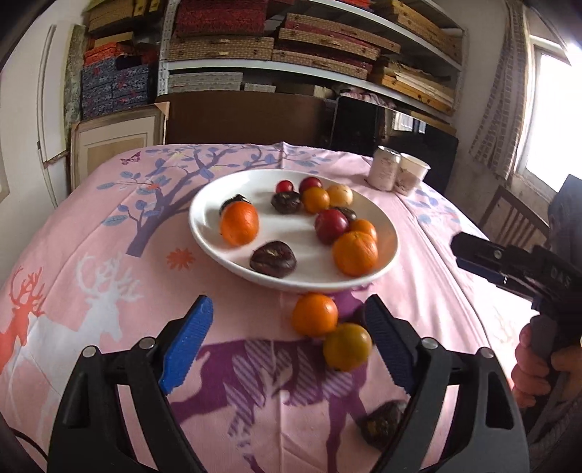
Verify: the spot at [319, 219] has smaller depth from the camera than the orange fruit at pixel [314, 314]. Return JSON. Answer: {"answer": false}
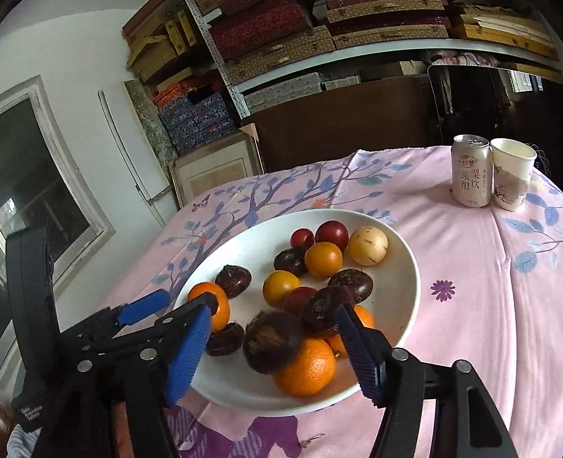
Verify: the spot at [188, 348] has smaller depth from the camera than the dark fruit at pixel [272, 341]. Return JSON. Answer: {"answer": true}
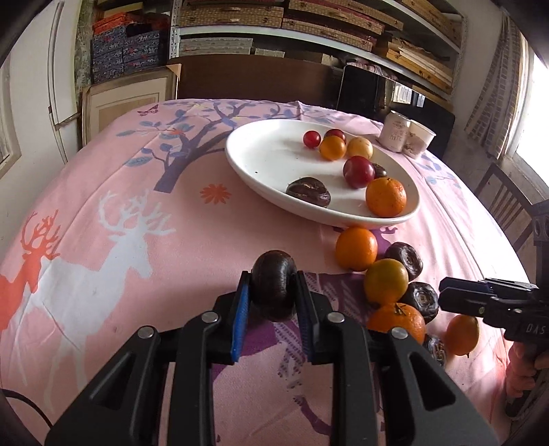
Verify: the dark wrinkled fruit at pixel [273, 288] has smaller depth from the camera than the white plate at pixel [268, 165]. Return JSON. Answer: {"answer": true}
